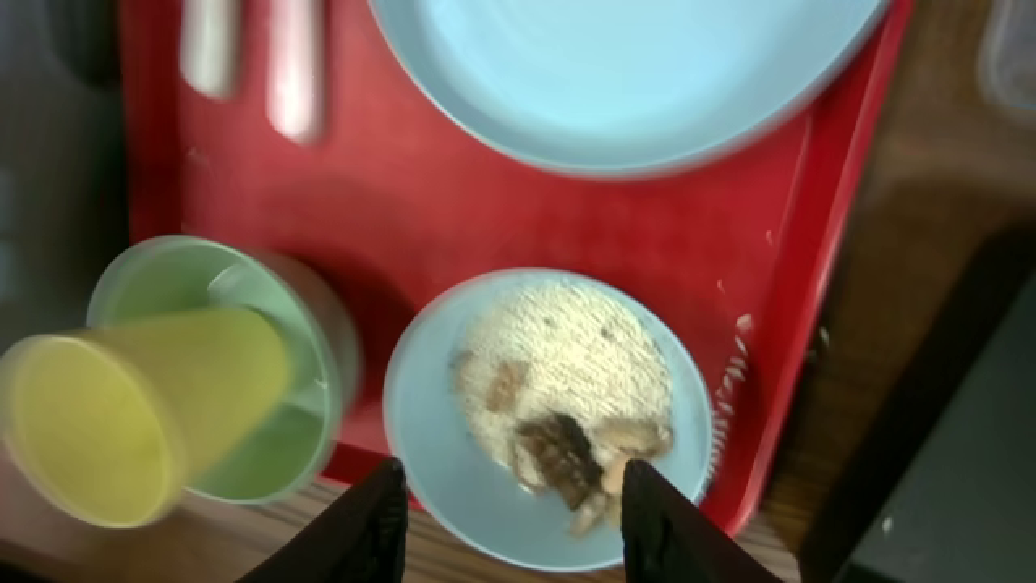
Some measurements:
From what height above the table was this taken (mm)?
219
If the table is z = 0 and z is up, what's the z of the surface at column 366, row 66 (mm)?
0
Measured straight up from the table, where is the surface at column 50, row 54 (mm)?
35
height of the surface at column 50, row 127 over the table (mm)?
36
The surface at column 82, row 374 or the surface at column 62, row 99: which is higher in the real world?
surface at column 82, row 374
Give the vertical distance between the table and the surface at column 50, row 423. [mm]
78
